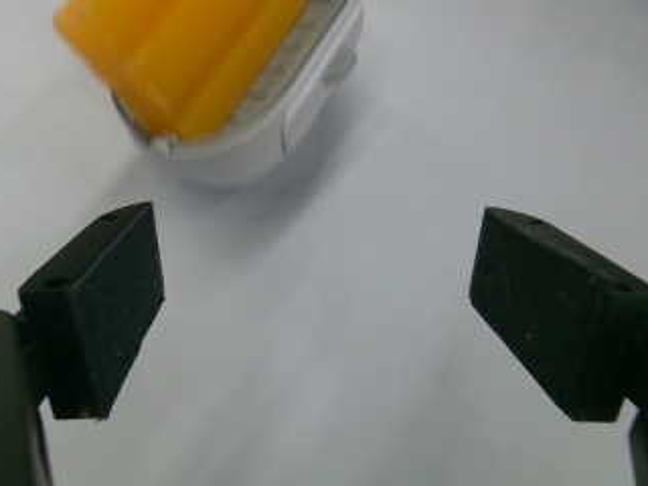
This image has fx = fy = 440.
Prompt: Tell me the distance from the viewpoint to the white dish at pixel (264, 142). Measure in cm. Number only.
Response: 19

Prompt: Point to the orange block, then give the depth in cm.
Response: (177, 51), 17 cm

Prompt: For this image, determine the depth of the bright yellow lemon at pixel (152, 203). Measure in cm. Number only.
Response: no bright yellow lemon visible

